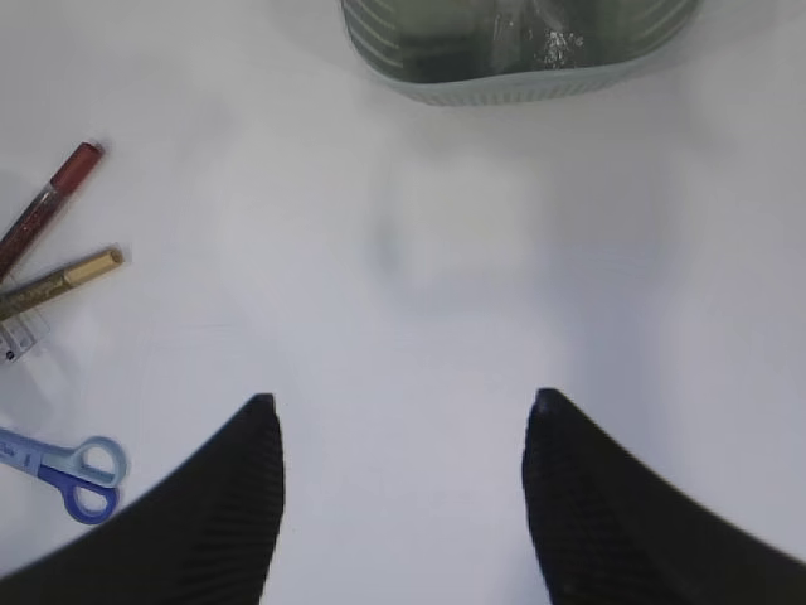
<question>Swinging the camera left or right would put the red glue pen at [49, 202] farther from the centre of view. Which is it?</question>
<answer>right</answer>
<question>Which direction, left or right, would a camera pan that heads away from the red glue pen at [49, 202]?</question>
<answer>right</answer>
